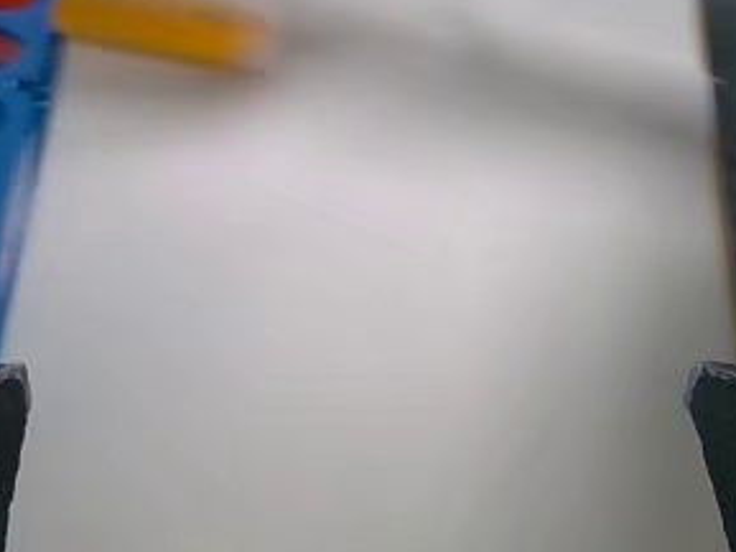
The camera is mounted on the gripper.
lens-to-surface at (497, 245) distance (mm) = 315
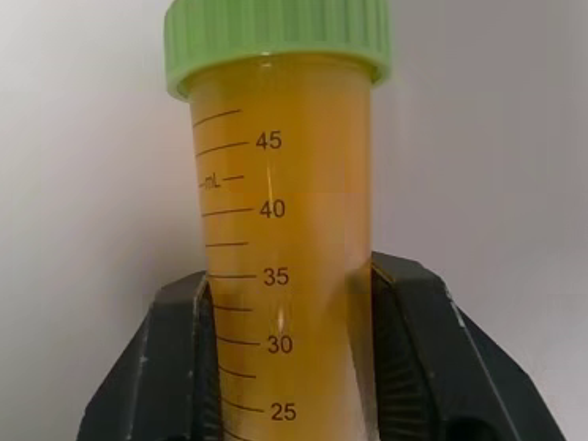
lens-to-surface at (117, 90) distance (mm) = 92
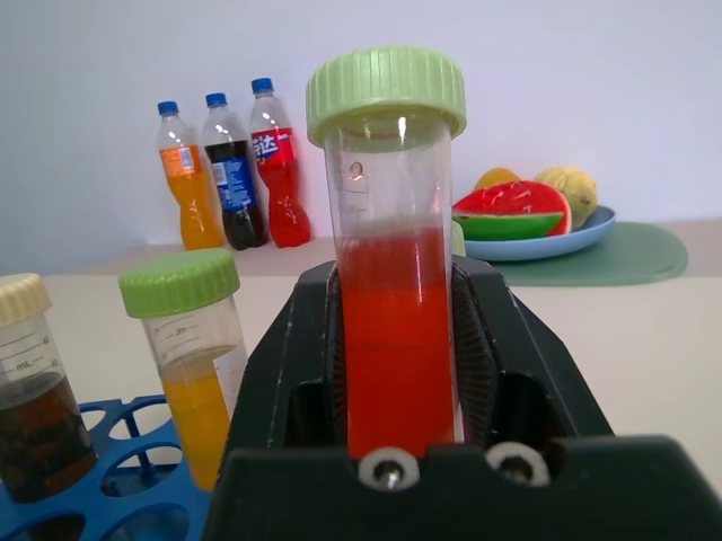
lens-to-surface at (440, 334) distance (mm) = 89
